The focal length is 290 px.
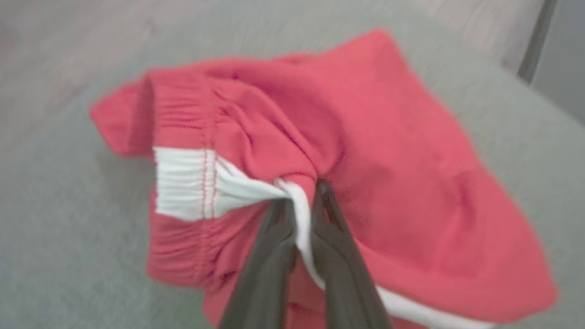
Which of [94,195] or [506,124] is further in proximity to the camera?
[506,124]

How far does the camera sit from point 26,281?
120 millimetres

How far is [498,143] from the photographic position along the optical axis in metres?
0.181

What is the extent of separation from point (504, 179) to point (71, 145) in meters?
0.248

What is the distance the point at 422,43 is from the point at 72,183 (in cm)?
22.6

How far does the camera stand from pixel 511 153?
18.1cm

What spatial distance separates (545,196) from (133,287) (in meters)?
0.239

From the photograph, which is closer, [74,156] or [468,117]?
[74,156]

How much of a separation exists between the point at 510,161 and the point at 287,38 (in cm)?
16.2

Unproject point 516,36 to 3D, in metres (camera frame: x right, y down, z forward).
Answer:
(0.619, -0.353, 0.755)

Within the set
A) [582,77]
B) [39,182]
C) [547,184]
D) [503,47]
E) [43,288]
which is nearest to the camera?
[43,288]

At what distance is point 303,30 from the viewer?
17.9cm

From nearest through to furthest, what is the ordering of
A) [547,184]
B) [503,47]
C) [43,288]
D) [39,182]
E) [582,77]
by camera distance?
[43,288] → [39,182] → [547,184] → [582,77] → [503,47]

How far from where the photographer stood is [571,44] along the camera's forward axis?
48.4 cm

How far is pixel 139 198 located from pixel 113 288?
0.040 meters

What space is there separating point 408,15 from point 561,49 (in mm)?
523

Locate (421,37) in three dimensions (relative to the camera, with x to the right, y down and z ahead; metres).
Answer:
(0.091, -0.090, 0.199)

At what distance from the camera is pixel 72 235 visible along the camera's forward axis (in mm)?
129

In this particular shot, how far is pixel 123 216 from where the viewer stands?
0.133m

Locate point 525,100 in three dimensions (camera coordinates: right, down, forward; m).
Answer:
(0.169, -0.047, 0.200)

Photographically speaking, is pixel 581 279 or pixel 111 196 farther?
pixel 581 279

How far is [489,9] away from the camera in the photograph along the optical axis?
0.777m

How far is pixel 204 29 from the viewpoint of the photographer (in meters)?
0.167
